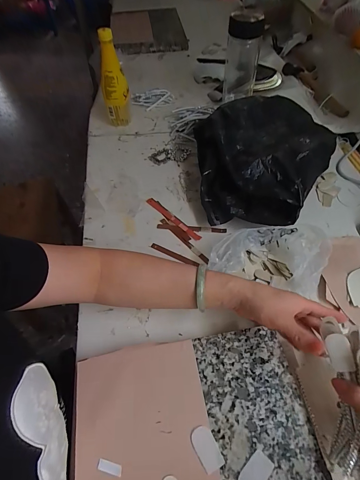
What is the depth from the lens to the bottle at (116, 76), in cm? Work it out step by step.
Edge pixels: (102, 28), (122, 126)
Physical size across the line of sight ≈ 24.0 cm
Size in pixels = √((122 − 102)² + (126 − 28)²) = 100 px
Focal length ≈ 280 px
Depth = focal length × physical size / size in pixels = 280 × 24.0 / 100 = 67.2 cm
